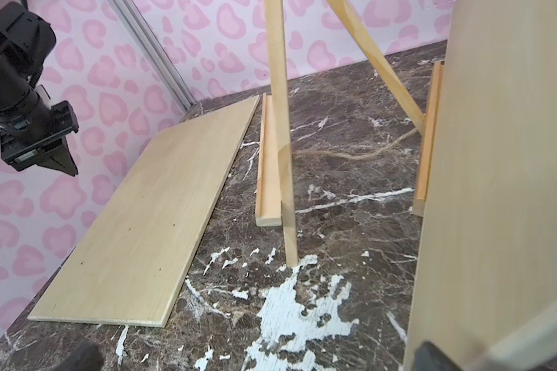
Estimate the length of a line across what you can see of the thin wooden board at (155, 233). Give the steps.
Physical size: about 45.5 cm
Endpoints: (94, 322), (250, 98)
Apparent size = sqrt((250 - 94)^2 + (322 - 98)^2) = 273 px
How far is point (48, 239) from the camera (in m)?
0.669
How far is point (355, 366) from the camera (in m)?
0.257
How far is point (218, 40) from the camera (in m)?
0.748
